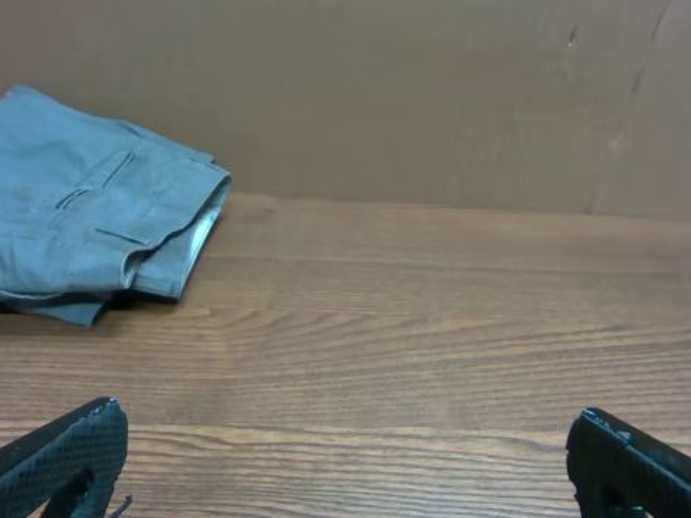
The depth at the surface at (625, 249) is fifty-five centimetres.
A straight line from the surface at (183, 184) to the surface at (625, 249) would be fifty-one centimetres long.
The depth of the surface at (189, 340) is thirty-seven centimetres.
The picture puts the surface at (59, 446) at a depth of seven centimetres.
